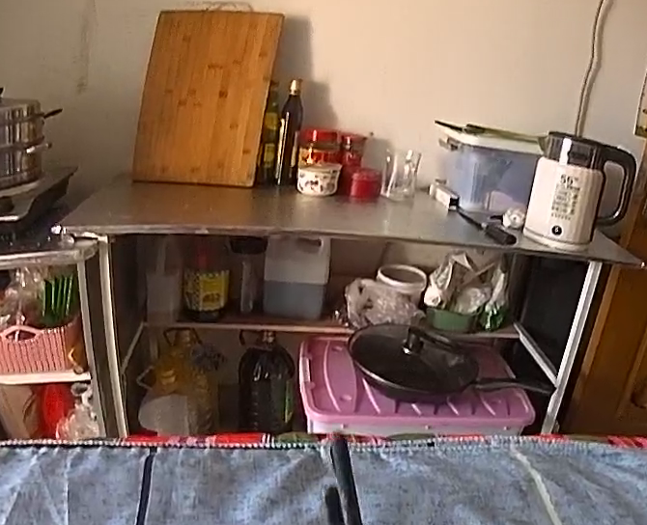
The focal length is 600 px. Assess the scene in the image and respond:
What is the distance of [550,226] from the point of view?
116.2 cm

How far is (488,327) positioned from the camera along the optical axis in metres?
1.530

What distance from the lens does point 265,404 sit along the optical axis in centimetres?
157.0

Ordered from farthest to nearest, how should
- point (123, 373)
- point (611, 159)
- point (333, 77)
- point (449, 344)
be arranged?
1. point (333, 77)
2. point (449, 344)
3. point (123, 373)
4. point (611, 159)

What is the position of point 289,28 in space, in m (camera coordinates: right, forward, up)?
(-0.108, 1.432, 0.602)

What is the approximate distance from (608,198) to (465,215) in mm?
322

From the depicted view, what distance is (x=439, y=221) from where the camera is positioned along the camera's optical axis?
1277 millimetres

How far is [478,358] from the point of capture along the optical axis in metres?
1.475

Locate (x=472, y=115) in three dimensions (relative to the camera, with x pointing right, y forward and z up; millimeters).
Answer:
(370, 1522, 406)

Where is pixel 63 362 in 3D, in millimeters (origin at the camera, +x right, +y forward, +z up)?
(-540, 1136, -167)

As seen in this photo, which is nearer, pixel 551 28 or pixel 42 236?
pixel 42 236

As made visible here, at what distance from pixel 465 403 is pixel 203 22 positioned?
112.6 cm

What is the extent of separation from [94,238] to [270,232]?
0.341m

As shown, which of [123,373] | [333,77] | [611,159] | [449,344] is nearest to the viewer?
[611,159]

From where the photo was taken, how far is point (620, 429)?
4.809 feet

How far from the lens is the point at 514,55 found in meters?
1.476

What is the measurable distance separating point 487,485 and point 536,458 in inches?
2.79

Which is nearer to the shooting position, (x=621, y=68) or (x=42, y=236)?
(x=42, y=236)

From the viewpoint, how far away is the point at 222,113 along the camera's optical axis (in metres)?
1.414

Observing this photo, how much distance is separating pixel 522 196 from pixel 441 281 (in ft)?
0.975

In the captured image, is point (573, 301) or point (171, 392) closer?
point (573, 301)

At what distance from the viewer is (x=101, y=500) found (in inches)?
16.41

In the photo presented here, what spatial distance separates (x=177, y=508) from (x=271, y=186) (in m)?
1.115
